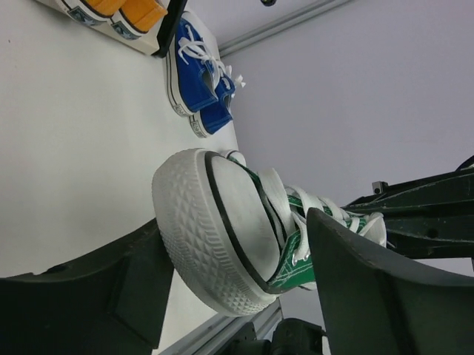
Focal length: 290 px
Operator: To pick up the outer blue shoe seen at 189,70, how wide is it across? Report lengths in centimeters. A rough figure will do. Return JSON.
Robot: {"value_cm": 10}
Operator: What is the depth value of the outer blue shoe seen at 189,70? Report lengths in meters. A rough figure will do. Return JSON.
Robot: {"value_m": 0.52}
